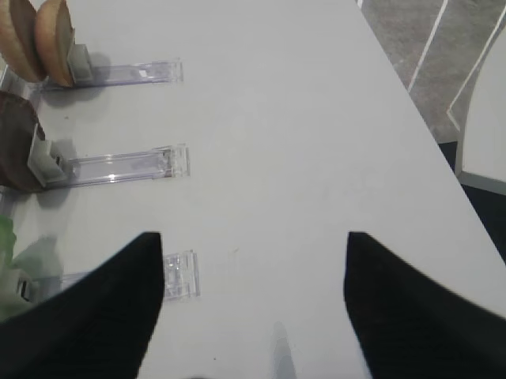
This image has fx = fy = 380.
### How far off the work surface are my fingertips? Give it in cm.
20.2

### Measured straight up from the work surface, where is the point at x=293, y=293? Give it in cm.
0.0

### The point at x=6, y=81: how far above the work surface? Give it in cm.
2.1

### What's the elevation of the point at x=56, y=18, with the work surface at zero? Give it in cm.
9.0

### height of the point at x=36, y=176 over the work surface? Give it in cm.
2.9

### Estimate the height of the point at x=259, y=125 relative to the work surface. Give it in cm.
0.0

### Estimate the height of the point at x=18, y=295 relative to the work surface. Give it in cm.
3.1

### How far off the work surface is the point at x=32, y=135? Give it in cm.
5.0

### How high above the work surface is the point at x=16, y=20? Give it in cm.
9.9

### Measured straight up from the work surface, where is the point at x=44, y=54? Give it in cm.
6.4

